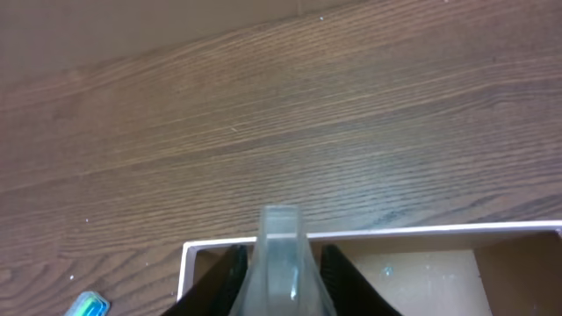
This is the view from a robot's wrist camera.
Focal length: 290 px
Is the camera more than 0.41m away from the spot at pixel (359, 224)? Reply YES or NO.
NO
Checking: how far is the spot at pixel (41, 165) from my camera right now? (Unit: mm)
329mm
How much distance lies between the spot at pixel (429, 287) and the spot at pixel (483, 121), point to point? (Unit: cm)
15.4cm
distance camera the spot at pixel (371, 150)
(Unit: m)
0.262m
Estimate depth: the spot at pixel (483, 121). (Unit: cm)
25.4cm
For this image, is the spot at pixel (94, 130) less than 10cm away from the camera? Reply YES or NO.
NO
